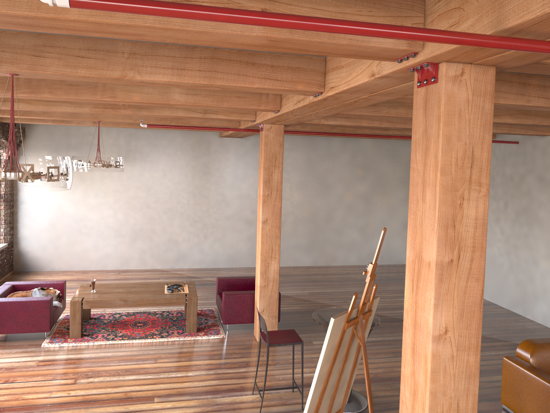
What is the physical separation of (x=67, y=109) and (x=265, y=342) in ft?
12.4

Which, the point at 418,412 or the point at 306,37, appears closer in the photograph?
the point at 306,37

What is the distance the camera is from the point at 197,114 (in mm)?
6395

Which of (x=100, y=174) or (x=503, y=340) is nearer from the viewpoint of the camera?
(x=503, y=340)

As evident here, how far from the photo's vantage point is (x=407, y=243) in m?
2.63

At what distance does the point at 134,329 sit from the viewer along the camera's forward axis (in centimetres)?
705

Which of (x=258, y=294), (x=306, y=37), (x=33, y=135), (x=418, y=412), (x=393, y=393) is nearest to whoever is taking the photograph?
(x=306, y=37)

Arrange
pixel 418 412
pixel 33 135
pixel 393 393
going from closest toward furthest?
pixel 418 412 < pixel 393 393 < pixel 33 135

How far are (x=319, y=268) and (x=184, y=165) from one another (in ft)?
13.3

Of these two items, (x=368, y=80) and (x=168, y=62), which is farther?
(x=168, y=62)

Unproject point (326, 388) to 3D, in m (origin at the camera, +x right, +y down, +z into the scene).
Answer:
(0.36, 1.43, 3.34)

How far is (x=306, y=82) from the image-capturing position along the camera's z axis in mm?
3683

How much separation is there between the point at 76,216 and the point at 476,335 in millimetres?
9737

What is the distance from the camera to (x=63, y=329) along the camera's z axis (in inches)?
273

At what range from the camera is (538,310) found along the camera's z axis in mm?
7999

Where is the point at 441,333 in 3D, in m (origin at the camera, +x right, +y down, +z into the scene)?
(0.84, 0.75, 2.40)

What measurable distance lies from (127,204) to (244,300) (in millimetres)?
4882

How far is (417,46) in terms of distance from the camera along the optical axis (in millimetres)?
2283

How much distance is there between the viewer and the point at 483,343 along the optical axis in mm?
6959

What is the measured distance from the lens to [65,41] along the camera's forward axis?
3.28 meters

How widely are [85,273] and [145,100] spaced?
680 cm

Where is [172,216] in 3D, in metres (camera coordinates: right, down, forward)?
(-2.36, 0.75, 11.00)

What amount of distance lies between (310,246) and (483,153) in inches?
375
